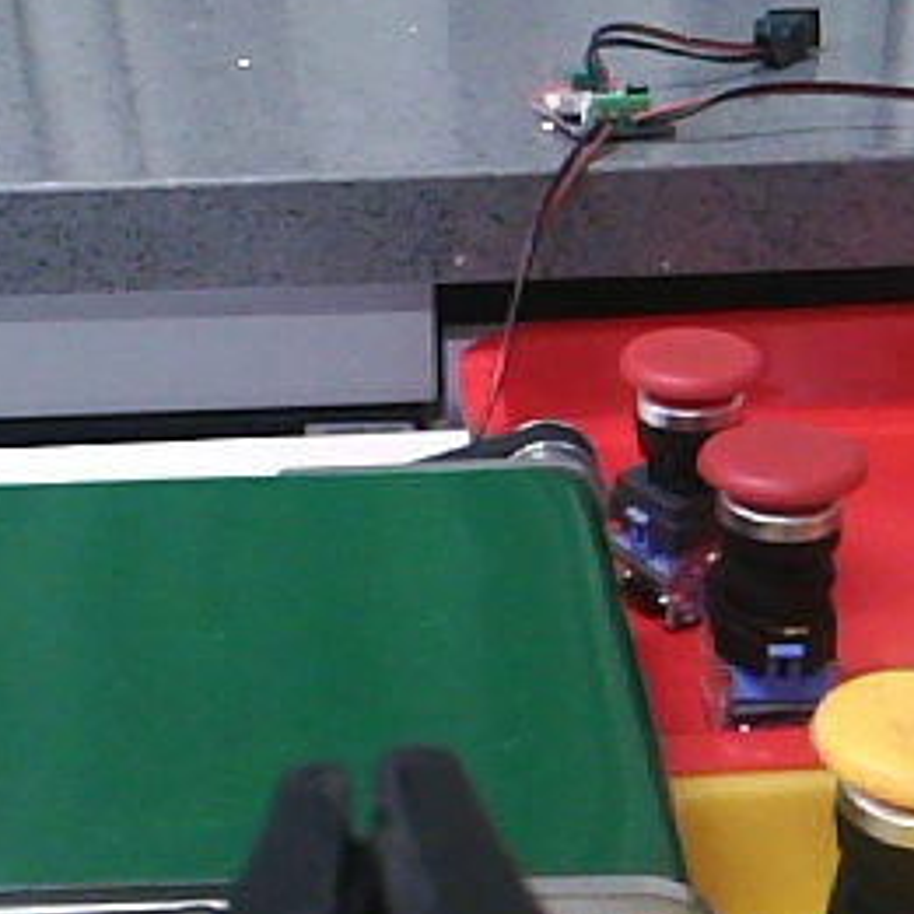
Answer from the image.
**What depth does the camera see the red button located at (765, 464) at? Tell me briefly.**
The red button located at (765, 464) appears at a camera distance of 15.8 inches.

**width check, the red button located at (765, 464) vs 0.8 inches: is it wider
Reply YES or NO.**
YES.

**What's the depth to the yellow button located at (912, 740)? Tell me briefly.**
The camera is separated from the yellow button located at (912, 740) by 12.0 inches.

